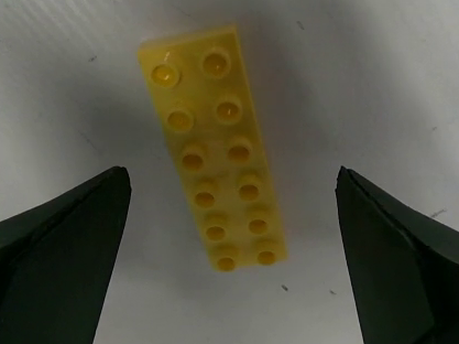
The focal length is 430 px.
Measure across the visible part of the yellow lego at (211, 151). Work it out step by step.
Actual size ≈ 3.1 cm
Edges: (174, 161), (261, 140)
Apparent size = √((261 - 174)² + (161 - 140)²) = 89 px
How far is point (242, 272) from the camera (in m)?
0.190
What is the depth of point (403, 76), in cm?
14.4
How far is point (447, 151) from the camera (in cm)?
15.8
